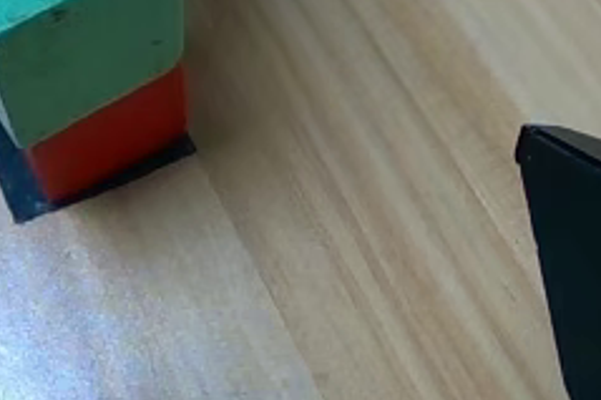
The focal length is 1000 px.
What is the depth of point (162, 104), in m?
0.237
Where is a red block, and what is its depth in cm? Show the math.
Pixel: (114, 134)
Edge pixels: (38, 182), (187, 98)
Span in the image = sqrt((187 - 38)**2 + (182 - 98)**2) = 171 px
True span ~ 4.1 cm
Depth = focal length * true span / span in the image = 1000 * 4.1 / 171 = 24.0 cm
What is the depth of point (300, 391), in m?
0.224
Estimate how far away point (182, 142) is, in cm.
25.7
